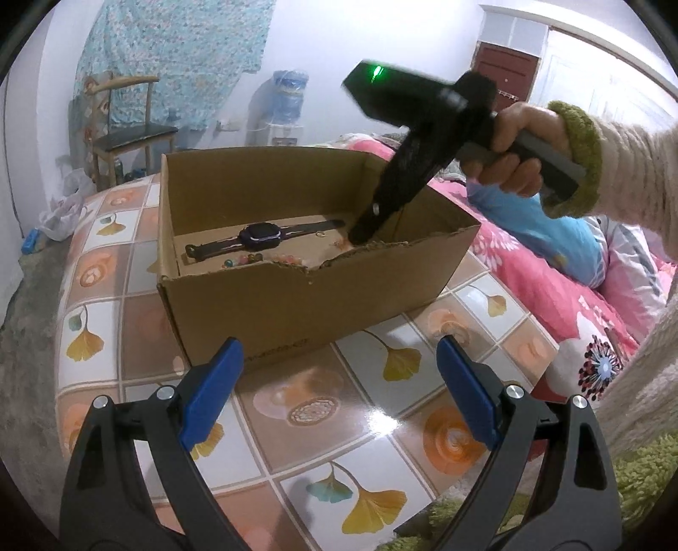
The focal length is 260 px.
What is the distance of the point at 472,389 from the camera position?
7.5 centimetres

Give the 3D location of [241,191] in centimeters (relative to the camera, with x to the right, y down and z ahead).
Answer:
(-13.0, -10.2, 30.8)

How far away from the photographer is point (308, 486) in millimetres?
130

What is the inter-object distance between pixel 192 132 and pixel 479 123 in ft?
6.161

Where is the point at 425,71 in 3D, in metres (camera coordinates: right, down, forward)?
(0.825, -1.963, 1.925)

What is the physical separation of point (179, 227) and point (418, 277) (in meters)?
0.289

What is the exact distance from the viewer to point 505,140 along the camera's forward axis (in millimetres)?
139

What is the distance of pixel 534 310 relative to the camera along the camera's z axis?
1.166ft

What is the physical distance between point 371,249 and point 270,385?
13.0 cm

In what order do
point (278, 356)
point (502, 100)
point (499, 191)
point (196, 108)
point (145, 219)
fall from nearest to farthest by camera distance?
point (278, 356) → point (145, 219) → point (499, 191) → point (196, 108) → point (502, 100)

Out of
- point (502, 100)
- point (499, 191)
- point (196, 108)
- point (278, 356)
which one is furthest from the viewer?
point (502, 100)

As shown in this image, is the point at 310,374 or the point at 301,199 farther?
the point at 301,199

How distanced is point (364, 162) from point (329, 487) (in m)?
0.409

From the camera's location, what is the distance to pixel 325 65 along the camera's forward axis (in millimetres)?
1535

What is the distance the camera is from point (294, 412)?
17.3 centimetres

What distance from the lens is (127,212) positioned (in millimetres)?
297

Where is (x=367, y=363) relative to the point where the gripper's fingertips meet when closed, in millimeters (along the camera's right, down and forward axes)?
(23, 50, 94)

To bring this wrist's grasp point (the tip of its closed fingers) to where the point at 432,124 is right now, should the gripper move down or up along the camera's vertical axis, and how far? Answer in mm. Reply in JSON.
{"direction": "up", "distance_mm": 118}

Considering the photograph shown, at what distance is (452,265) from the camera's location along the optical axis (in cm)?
27.8

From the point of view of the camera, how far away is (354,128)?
80.54 inches

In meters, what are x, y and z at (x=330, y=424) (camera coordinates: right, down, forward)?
(-0.009, 0.117, 0.172)

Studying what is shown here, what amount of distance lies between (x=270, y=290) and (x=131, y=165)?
1.837 m

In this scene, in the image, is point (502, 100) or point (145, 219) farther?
point (502, 100)

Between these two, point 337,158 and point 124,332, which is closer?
point 124,332

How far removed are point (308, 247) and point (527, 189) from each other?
259mm

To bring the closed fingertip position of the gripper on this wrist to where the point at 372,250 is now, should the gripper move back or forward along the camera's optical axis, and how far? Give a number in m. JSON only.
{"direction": "forward", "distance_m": 0.035}

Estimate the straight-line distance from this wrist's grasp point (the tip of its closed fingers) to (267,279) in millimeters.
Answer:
49
